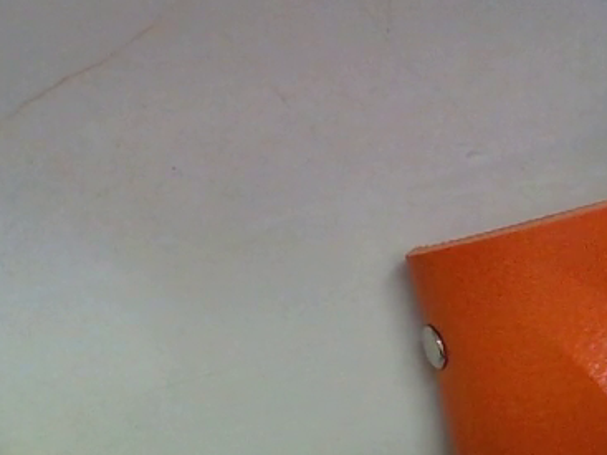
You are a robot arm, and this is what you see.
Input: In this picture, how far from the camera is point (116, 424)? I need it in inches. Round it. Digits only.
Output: 4
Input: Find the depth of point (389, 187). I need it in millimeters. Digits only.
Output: 102
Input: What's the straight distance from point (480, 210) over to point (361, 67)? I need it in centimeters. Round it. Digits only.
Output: 3
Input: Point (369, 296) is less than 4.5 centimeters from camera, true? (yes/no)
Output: No
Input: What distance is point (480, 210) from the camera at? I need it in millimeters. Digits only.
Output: 103
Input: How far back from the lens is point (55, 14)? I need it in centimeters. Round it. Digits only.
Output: 10
